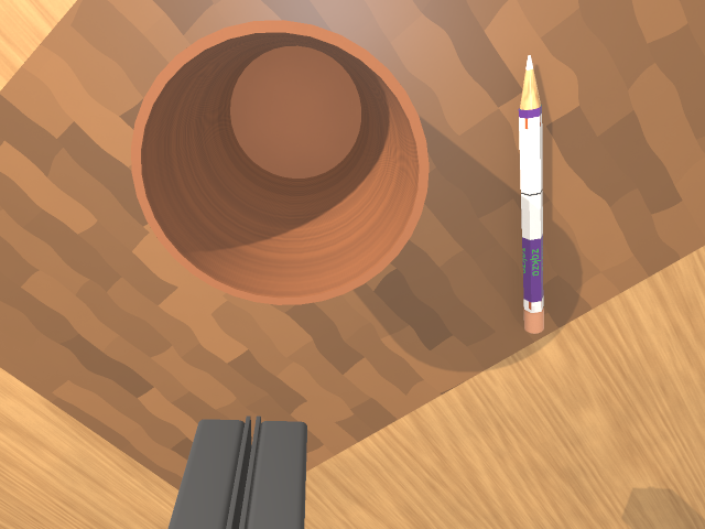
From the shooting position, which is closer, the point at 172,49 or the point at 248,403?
the point at 172,49

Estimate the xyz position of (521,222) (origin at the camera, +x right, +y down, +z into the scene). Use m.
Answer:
(0.083, -0.021, 0.268)

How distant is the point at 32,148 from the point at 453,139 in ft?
0.64

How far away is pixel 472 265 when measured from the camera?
28.0 cm

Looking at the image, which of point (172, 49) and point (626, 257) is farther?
point (626, 257)

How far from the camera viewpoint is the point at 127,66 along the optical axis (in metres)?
0.23

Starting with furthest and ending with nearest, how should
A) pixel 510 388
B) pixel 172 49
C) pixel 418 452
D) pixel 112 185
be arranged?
1. pixel 418 452
2. pixel 510 388
3. pixel 112 185
4. pixel 172 49

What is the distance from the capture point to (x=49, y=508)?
0.37 meters

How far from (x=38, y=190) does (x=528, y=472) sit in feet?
1.11

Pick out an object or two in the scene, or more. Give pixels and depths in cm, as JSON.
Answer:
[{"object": "pencil", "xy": [531, 201], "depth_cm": 25.3}, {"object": "cup", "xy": [280, 162], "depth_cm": 24.4}]

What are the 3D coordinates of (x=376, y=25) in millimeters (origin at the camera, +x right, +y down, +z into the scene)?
(10, -99, 221)

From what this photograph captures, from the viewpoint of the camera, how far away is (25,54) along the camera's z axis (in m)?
0.22

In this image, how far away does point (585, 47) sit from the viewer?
0.23m

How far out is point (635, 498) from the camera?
14.78 inches

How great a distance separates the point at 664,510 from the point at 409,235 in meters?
0.34

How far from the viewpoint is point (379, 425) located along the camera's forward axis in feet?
1.10

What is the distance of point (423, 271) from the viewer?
11.05 inches

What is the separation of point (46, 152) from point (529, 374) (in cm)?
28.3
